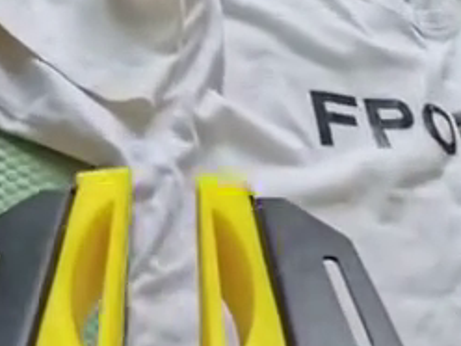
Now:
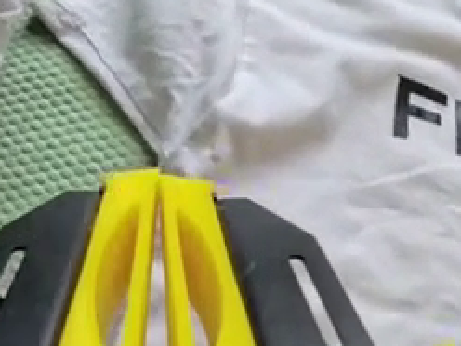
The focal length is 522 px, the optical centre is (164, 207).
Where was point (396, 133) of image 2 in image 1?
[322, 138]
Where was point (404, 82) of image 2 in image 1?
[315, 92]
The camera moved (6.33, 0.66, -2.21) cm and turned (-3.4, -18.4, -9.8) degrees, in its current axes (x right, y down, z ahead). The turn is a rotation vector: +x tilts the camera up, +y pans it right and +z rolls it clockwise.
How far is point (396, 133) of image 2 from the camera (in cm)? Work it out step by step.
In image 1: (322, 138)
Lens distortion: too large to triangulate
Depth by eye ≈ 28.8 cm
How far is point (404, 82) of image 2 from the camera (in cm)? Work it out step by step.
In image 1: (315, 92)
Lens distortion: too large to triangulate
Depth by eye ≈ 29.9 cm
